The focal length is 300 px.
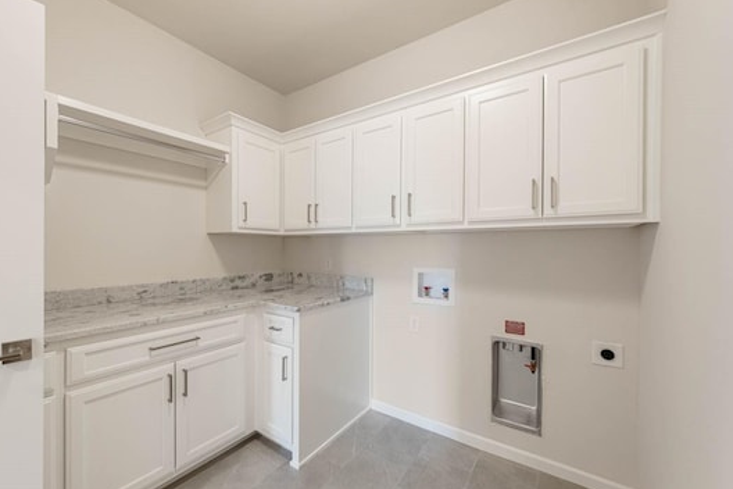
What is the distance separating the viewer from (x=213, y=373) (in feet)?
5.66

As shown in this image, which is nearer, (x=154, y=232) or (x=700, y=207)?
(x=700, y=207)

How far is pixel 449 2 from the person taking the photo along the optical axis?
1.98m

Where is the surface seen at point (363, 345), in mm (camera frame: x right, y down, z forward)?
(-46, 801, 2406)

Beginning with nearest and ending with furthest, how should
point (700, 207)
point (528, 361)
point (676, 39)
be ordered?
1. point (700, 207)
2. point (676, 39)
3. point (528, 361)

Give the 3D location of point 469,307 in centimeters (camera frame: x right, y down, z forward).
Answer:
(68, 43, 212)

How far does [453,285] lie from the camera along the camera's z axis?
2176mm

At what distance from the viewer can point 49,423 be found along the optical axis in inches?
44.0

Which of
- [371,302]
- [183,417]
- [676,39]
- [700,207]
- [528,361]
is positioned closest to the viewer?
[700,207]

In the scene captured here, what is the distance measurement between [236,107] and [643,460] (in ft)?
11.3

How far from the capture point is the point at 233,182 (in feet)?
7.06

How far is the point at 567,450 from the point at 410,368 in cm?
98

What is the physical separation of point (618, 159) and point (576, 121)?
24 centimetres

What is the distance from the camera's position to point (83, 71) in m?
1.65

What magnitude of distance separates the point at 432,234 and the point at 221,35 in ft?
6.90

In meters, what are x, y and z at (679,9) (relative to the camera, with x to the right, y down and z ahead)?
(1.10, -0.84, 1.20)

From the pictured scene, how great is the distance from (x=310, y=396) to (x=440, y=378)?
3.09ft

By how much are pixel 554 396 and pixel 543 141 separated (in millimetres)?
1446

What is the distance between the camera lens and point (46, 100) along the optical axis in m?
1.04

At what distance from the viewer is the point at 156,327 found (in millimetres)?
1466

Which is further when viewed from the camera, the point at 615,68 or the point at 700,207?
the point at 615,68

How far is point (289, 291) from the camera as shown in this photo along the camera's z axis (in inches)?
99.1

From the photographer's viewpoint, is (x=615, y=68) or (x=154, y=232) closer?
(x=615, y=68)
